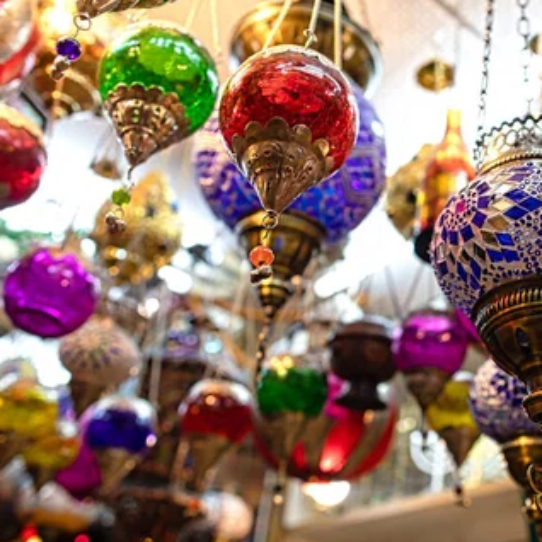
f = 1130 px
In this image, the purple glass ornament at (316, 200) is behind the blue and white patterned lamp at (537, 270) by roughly 301 mm.
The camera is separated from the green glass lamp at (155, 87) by 1055 mm.
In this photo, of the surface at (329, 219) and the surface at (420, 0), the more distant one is the surface at (420, 0).
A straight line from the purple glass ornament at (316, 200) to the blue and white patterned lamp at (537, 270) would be 368 mm long.
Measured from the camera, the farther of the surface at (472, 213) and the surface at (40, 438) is the surface at (40, 438).
